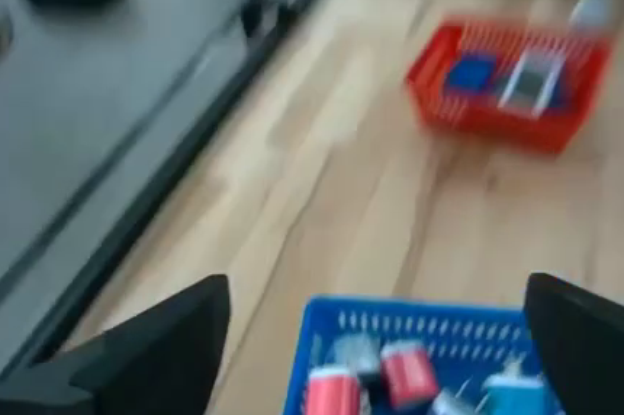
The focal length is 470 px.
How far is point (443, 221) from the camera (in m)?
0.380
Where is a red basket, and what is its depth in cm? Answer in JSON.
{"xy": [454, 112], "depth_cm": 40.3}
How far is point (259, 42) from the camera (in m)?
0.555
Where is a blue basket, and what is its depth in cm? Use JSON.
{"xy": [473, 337], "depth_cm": 28.9}
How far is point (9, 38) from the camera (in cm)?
249.9
